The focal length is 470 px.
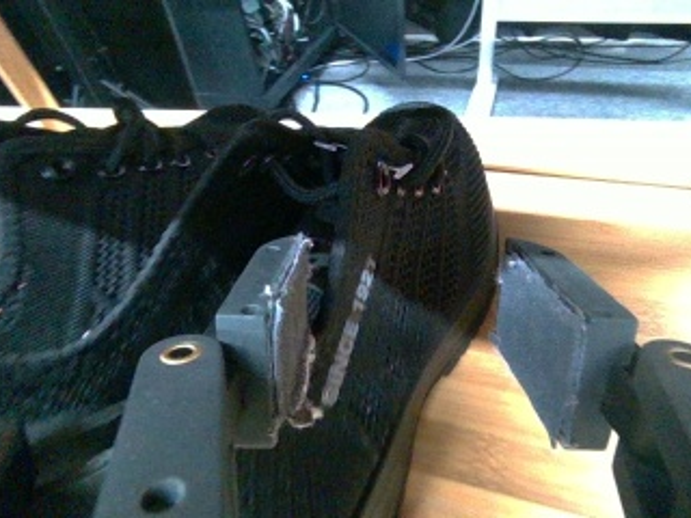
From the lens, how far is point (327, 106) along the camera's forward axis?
5.463 ft

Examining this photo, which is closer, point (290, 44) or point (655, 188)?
point (655, 188)

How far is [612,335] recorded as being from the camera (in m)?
0.070

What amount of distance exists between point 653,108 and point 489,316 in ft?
4.925

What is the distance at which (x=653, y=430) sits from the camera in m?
0.059

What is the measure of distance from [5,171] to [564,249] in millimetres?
241

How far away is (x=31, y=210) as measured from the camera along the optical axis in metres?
0.163

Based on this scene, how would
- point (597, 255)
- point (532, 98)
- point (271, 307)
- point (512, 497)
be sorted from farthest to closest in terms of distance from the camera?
point (532, 98) > point (597, 255) > point (512, 497) > point (271, 307)

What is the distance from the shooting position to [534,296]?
8.6 cm

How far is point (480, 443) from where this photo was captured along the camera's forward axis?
0.178 meters

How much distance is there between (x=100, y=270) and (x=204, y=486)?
13.9 cm

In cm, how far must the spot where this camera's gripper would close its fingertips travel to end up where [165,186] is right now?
12.8

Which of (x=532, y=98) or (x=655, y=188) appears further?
(x=532, y=98)

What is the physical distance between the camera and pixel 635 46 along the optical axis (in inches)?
63.58

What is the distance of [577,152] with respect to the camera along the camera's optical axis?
11.19 inches

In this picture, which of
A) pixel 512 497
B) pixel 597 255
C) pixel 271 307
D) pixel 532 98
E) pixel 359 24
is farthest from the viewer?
pixel 359 24

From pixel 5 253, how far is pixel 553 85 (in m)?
1.693

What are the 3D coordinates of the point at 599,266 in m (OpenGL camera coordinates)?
(0.125, -0.004, -0.225)

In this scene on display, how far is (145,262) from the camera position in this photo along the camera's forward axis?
0.173 meters

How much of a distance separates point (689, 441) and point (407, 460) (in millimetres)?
131

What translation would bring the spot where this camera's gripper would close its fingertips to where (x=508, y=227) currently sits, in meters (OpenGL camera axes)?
(0.076, 0.024, -0.141)

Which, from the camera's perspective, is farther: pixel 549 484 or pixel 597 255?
pixel 597 255

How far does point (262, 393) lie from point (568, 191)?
0.244m

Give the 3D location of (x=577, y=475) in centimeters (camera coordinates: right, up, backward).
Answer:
(8.4, -7.8, -16.4)

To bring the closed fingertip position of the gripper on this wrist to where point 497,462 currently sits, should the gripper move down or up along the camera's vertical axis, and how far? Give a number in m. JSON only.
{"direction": "down", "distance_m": 0.070}

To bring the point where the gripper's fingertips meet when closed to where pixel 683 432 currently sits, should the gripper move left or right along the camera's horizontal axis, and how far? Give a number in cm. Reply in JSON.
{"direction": "right", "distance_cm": 2.6}

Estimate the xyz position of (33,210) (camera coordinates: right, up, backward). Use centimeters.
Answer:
(-10.6, 1.7, -16.3)
